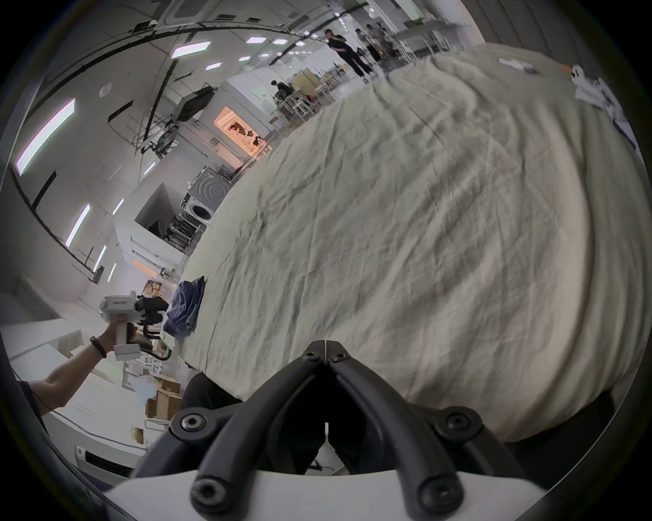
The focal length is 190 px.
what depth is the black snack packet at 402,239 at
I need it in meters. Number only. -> Not in view.
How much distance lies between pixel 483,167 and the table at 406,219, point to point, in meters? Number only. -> 0.107
